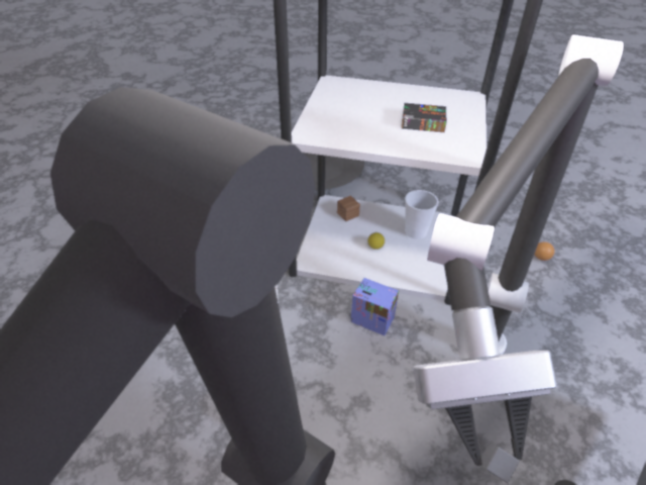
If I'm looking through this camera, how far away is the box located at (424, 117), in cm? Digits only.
86.7
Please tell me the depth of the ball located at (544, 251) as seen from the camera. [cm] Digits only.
108.8
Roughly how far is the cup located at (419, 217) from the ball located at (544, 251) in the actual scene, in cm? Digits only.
28.8
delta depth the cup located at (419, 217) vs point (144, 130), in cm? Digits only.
84.0
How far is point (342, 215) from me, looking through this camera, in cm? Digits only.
118.5
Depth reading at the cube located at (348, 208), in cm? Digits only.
115.9
